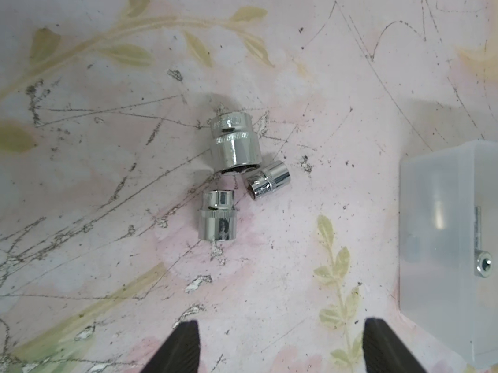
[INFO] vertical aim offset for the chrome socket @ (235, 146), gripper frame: up 1.9 cm
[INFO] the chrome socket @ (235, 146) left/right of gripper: left
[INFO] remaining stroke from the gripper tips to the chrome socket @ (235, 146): 10.4 cm
